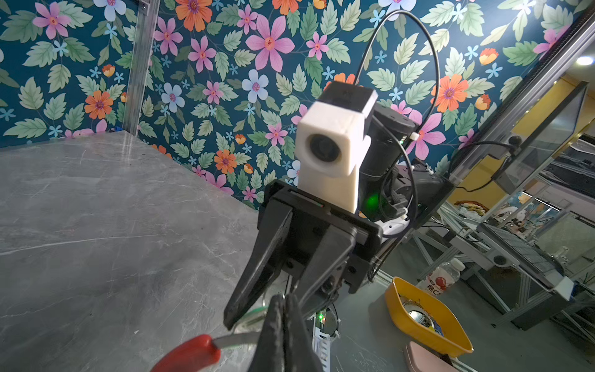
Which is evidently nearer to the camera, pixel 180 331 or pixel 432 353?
pixel 180 331

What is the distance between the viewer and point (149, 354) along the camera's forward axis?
0.32 metres

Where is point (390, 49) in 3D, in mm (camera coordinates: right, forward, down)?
(277, 550, -343)

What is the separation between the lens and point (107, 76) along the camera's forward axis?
0.63 meters

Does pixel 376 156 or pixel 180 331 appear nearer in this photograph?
pixel 376 156

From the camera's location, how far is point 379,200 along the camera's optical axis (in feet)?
0.85

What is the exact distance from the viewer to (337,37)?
0.56 m

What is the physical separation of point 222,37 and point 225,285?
647mm

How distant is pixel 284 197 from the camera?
0.17 m

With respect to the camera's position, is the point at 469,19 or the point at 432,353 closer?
the point at 469,19

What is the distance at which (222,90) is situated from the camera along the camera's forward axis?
0.68m

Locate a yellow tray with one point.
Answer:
(425, 318)

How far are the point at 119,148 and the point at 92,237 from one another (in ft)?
1.12

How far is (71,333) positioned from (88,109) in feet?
1.96

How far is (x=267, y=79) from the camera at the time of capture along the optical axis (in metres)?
0.64

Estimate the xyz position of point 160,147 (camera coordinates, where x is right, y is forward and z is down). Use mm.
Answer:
(-479, 799, -147)

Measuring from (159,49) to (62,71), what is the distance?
0.26 metres

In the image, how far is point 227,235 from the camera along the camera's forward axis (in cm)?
58.4

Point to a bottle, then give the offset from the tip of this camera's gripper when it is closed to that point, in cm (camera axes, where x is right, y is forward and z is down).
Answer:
(441, 278), offset (56.1, 65.2, 25.3)
